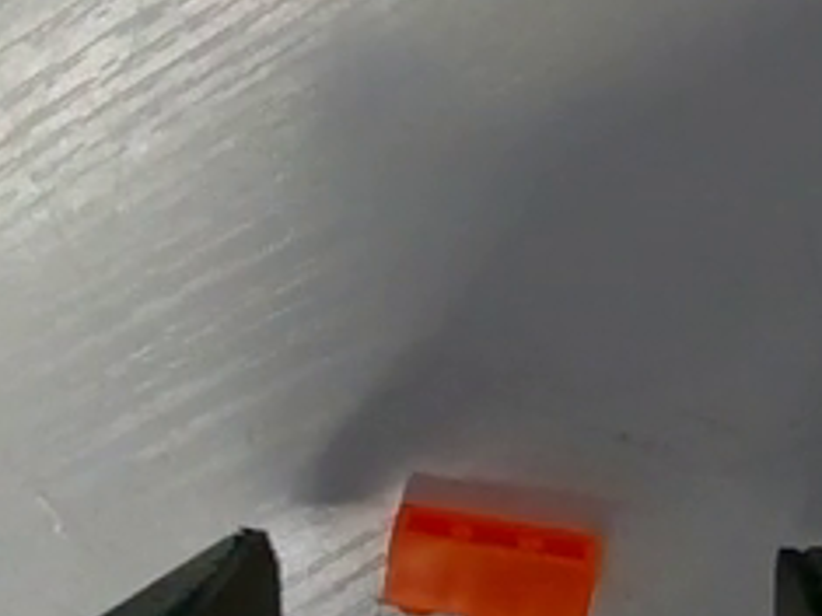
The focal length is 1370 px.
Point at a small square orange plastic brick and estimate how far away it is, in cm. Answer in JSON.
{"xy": [491, 568], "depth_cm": 15.8}
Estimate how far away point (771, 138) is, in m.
0.144
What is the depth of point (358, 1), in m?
0.141
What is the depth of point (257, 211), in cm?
14.9
